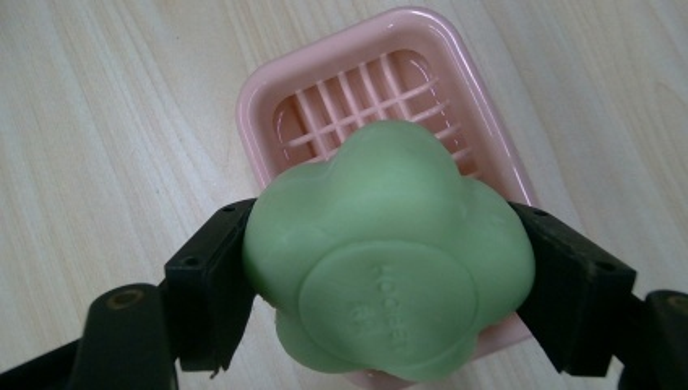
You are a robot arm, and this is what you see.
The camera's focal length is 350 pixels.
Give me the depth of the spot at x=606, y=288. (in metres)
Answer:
0.064 metres
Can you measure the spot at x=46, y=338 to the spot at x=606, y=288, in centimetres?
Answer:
21.2 centimetres
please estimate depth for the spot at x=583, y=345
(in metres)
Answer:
0.068 metres
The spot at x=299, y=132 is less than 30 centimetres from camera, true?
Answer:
Yes
